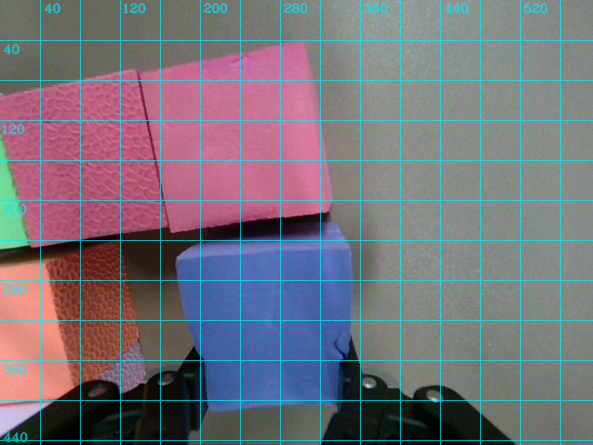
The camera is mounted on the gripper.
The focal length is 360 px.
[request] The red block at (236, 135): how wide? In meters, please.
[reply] Roughly 0.061 meters
